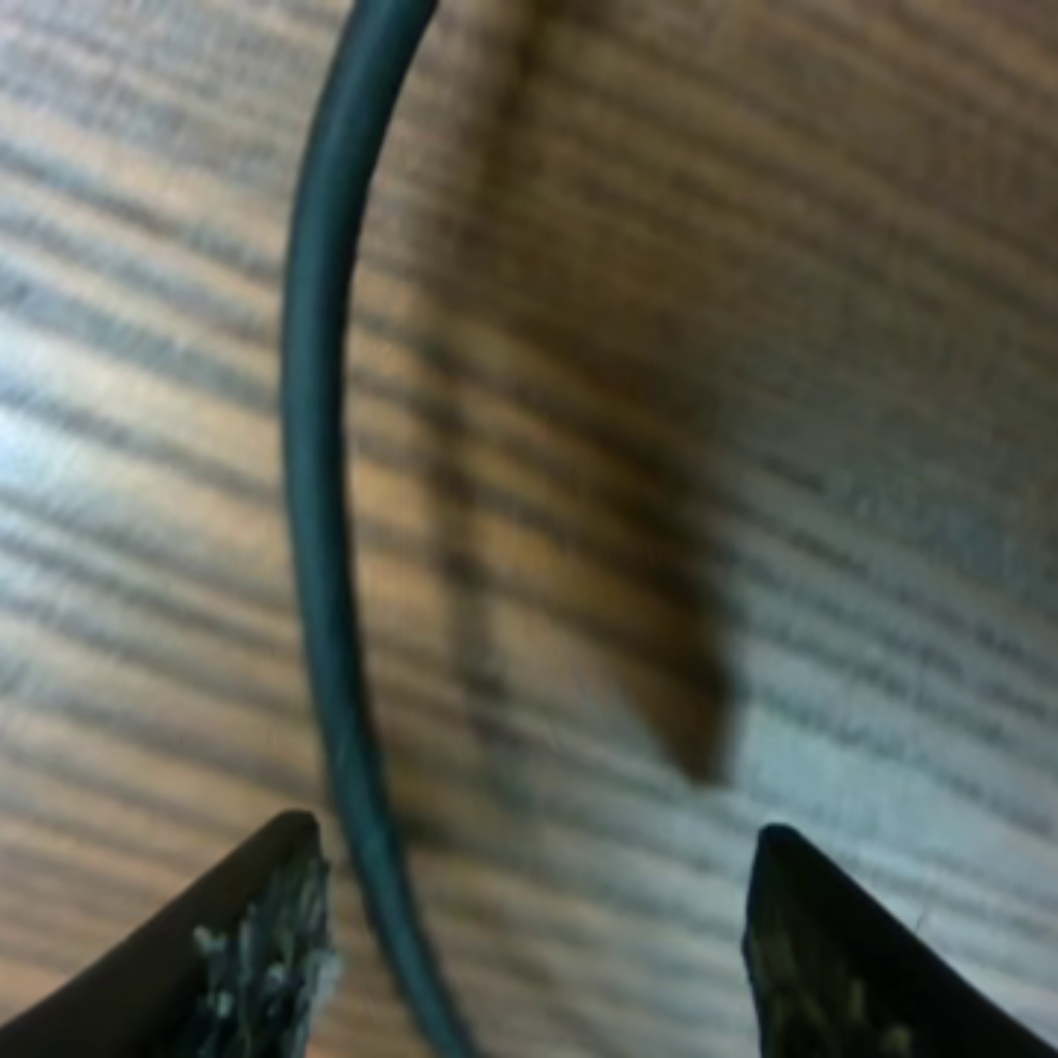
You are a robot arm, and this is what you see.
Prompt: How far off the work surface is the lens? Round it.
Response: 3 in.

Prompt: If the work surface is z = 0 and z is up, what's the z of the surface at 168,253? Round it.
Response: 0 in.

